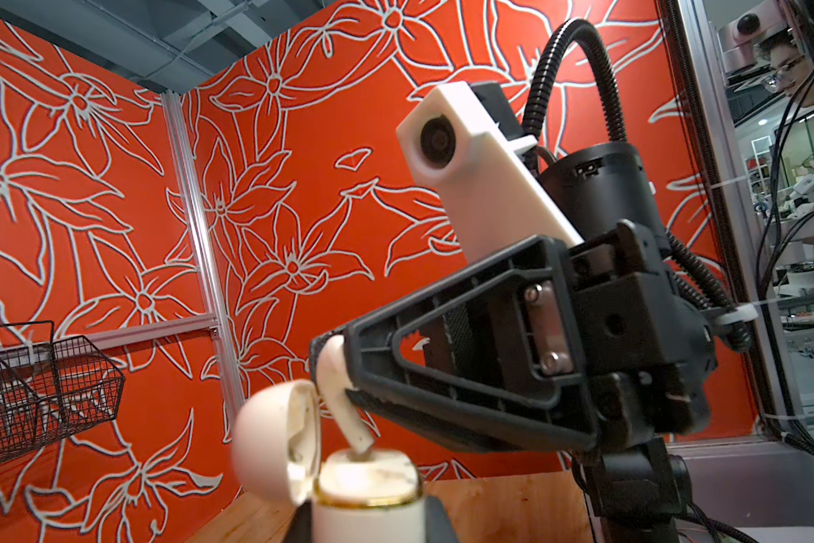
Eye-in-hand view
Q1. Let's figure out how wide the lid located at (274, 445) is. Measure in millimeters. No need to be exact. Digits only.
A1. 19

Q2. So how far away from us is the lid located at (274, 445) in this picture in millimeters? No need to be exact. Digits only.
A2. 81

